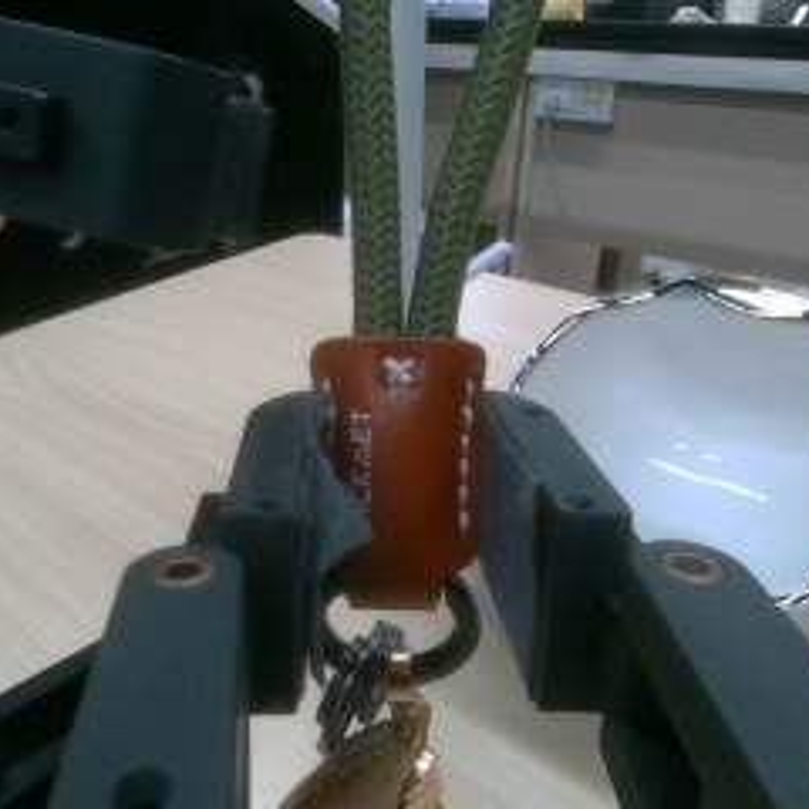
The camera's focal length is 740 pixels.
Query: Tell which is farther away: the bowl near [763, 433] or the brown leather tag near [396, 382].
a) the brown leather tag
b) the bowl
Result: b
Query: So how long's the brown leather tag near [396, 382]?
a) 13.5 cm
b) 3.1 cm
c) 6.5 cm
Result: b
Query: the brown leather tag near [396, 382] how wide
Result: 1.6 cm
